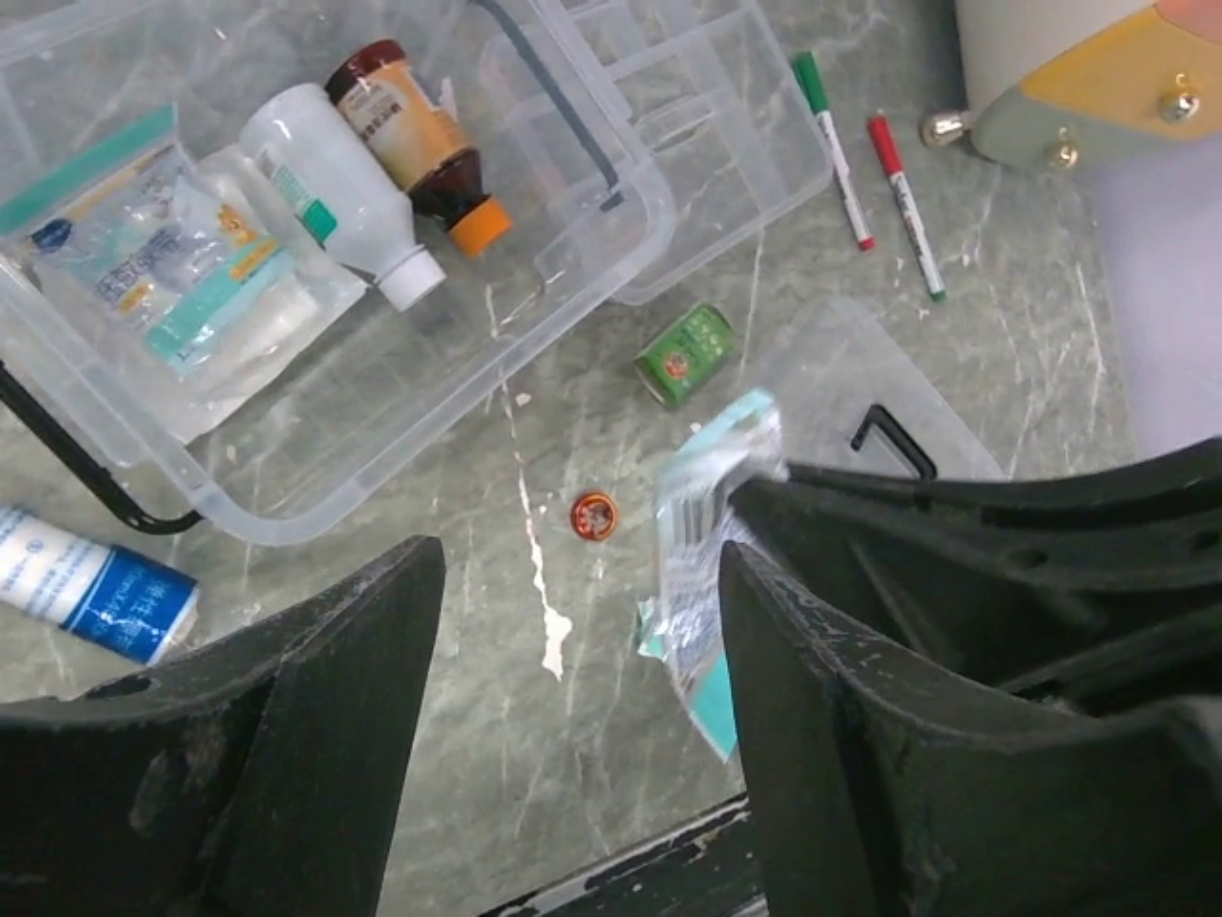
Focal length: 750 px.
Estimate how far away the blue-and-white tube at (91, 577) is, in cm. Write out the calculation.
Real span: about 3.4 cm
Endpoints: (68, 632), (104, 547)
Apparent span = sqrt((104 - 68)^2 + (632 - 547)^2) = 92 px
Depth = focal length * real span / apparent span = 750 * 3.4 / 92 = 27.7 cm
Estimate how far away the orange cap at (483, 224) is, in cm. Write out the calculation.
Real span: about 2.9 cm
Endpoints: (458, 247), (502, 208)
Apparent span = sqrt((502 - 458)^2 + (247 - 208)^2) = 59 px
Depth = focal length * real span / apparent span = 750 * 2.9 / 59 = 36.9 cm
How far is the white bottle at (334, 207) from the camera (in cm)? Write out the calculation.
Real span: about 4.3 cm
Endpoints: (307, 229), (383, 170)
Apparent span = sqrt((383 - 307)^2 + (229 - 170)^2) = 96 px
Depth = focal length * real span / apparent span = 750 * 4.3 / 96 = 33.6 cm
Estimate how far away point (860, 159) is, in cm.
54.1
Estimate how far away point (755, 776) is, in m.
0.11
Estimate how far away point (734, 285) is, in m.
0.48
